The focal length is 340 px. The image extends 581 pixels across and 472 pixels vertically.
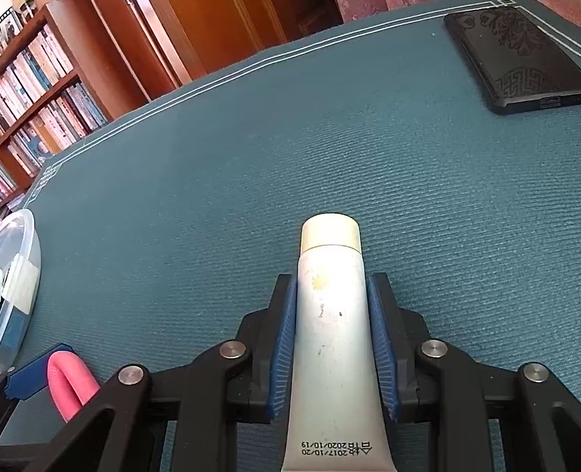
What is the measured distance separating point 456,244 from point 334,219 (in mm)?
52

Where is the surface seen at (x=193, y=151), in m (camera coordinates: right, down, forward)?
(-0.083, -0.069, 0.270)

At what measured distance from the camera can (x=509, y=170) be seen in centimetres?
13.5

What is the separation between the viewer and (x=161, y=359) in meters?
0.15

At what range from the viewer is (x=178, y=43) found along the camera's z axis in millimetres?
401

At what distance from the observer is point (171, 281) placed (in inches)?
7.28

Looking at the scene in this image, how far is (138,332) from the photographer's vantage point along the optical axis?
0.565ft

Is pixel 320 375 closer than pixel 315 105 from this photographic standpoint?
Yes

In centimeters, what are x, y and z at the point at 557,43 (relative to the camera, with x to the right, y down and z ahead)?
(20.2, -14.3, 16.7)

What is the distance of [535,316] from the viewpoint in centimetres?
9.6

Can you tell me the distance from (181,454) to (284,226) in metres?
0.13

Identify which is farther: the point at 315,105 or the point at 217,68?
the point at 217,68

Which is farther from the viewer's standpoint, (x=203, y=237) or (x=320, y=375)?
(x=203, y=237)

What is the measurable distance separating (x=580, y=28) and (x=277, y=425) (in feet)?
1.16

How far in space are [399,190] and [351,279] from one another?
0.212ft

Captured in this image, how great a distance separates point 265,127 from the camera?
24.5 centimetres

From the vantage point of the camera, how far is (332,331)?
106 millimetres

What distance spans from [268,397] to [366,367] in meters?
0.04

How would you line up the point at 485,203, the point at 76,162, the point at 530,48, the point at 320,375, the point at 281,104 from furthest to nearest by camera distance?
the point at 76,162 → the point at 281,104 → the point at 530,48 → the point at 485,203 → the point at 320,375

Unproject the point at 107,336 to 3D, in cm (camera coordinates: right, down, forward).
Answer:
(-11.3, 6.4, 18.1)

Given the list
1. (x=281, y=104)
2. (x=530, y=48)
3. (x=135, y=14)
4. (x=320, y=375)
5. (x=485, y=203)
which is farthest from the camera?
(x=135, y=14)

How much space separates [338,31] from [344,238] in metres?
0.30

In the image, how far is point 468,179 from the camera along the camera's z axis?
0.468ft
